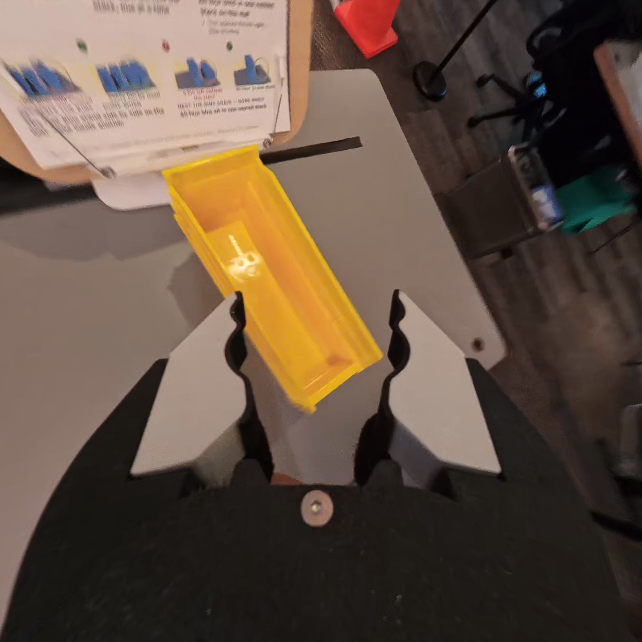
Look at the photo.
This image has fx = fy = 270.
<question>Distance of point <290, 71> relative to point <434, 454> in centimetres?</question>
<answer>From point <434, 454> to point <290, 71> it is 44.0 cm.</answer>
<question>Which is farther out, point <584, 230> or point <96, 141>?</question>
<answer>Seen from the camera, of point <584, 230> and point <96, 141> the further one is point <584, 230>.</answer>
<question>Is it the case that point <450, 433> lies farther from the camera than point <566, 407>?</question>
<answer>no</answer>
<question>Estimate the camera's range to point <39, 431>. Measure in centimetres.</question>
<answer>From the viewpoint of this photo, point <39, 431> is 33.4 cm away.</answer>
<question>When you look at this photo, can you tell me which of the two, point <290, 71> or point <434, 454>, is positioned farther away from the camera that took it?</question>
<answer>Between point <290, 71> and point <434, 454>, the more distant from the lens is point <290, 71>.</answer>
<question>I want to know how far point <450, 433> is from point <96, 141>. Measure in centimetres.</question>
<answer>The distance of point <450, 433> from point <96, 141> is about 39.2 cm.</answer>
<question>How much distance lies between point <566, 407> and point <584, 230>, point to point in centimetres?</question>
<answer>The straight-line distance between point <566, 407> and point <584, 230> is 138.5 cm.</answer>
